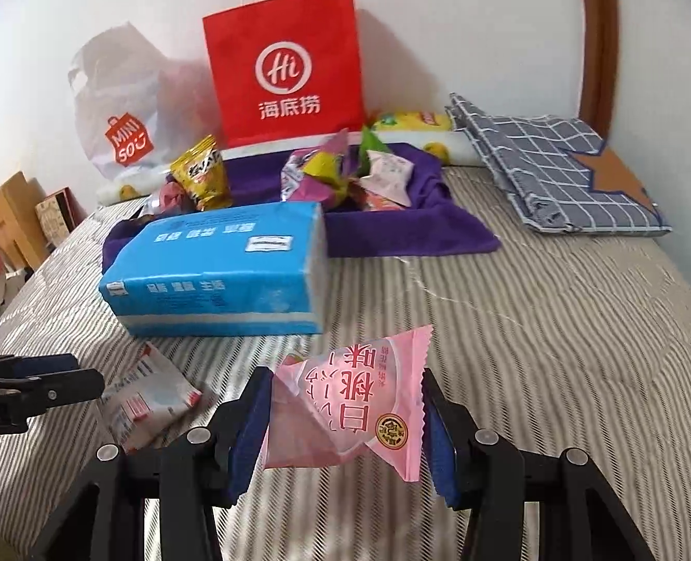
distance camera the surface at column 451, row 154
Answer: 40.6 centimeters.
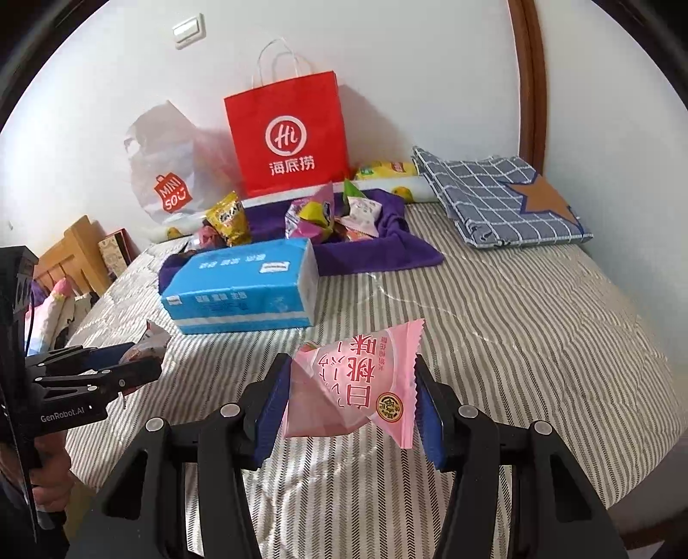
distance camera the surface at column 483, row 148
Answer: 53.1 centimeters.
